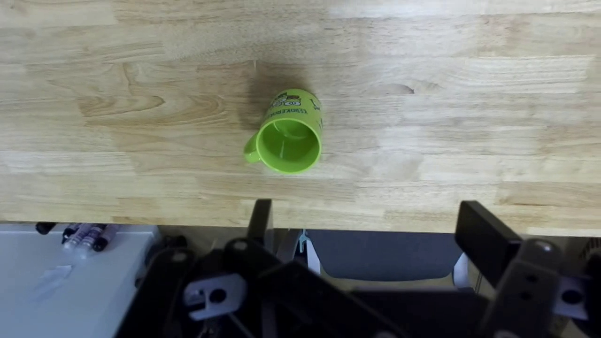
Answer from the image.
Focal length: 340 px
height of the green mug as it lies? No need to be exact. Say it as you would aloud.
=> Ten centimetres.
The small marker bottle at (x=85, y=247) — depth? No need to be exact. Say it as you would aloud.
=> One hundred fifty-nine centimetres.
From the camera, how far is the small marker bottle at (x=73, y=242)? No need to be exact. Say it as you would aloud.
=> One hundred fifty-seven centimetres.
